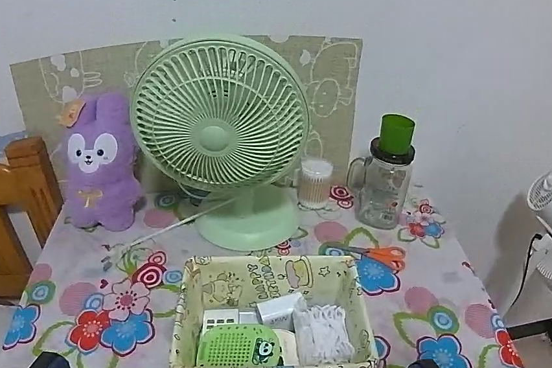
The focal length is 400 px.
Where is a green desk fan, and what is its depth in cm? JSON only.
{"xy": [220, 111], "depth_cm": 42.0}
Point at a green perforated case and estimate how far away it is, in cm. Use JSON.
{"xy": [230, 345], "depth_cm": 42.9}
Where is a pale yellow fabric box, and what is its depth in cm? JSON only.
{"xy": [216, 281], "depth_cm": 47.7}
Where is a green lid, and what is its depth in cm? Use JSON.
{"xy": [396, 129], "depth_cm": 52.8}
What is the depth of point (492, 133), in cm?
67.9
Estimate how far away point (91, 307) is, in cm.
53.3
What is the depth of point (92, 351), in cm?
47.6
